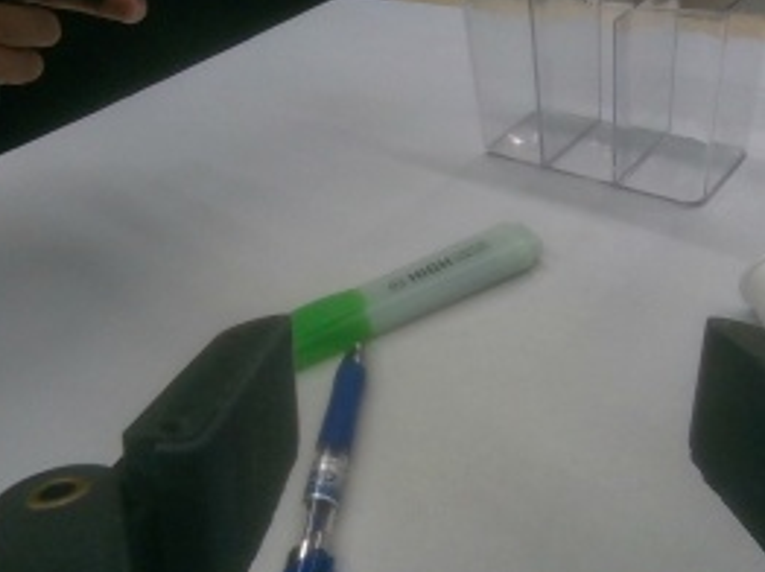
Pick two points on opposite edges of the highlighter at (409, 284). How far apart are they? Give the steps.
Real size: about 2.1 cm
Endpoints: (402, 268), (421, 313)
Size in the image = sqrt((421 - 402)^2 + (313 - 268)^2) = 49 px
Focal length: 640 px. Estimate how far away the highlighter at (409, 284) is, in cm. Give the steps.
Distance from the camera = focal length * real size / size in the image = 640 * 2.1 / 49 = 27.4 cm
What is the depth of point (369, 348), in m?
0.257
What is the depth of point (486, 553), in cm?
18.5
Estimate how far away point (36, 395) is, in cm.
27.0
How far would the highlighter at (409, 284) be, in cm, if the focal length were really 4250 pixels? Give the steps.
Distance from the camera = focal length * real size / size in the image = 4250 * 2.1 / 49 = 182.1 cm
